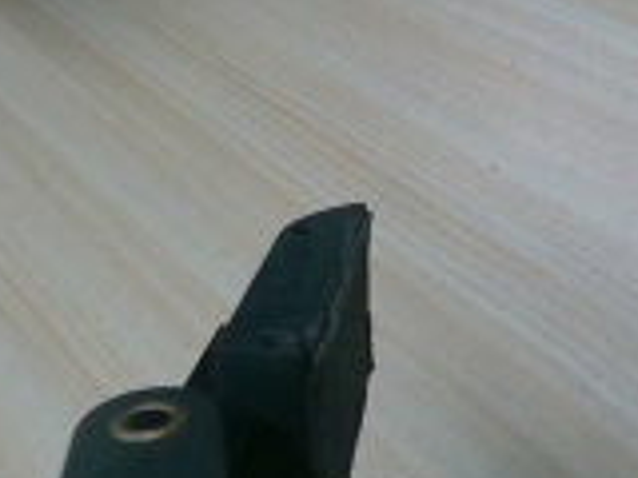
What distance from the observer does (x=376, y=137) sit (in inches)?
7.52

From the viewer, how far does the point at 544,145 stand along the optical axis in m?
0.173

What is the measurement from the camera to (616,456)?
13.4 cm

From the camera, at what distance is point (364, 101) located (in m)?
0.199

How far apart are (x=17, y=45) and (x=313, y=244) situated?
0.193 m

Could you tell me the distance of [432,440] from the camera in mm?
147

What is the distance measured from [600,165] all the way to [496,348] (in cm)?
4.4

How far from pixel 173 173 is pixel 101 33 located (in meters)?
0.064

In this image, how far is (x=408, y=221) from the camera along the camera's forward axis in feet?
0.574

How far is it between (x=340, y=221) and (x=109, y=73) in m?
0.156

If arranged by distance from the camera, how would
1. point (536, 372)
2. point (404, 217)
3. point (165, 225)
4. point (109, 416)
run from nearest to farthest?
point (109, 416) → point (536, 372) → point (404, 217) → point (165, 225)

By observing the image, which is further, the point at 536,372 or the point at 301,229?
the point at 536,372

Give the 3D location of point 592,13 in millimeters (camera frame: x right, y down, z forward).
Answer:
(62, -52, 189)

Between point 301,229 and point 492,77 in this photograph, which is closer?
point 301,229

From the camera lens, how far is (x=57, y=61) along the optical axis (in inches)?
9.73

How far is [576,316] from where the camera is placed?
0.150 meters

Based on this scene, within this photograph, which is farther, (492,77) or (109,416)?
(492,77)

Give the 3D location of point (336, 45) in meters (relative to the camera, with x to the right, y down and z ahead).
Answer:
(0.005, -0.047, 0.212)

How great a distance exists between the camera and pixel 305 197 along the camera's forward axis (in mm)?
188

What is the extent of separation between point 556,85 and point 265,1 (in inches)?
3.45

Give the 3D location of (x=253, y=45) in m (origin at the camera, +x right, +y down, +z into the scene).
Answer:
(-0.016, -0.049, 0.223)

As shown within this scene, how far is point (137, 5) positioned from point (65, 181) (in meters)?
0.061

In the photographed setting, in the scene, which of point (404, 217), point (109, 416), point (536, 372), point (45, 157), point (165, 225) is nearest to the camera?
point (109, 416)
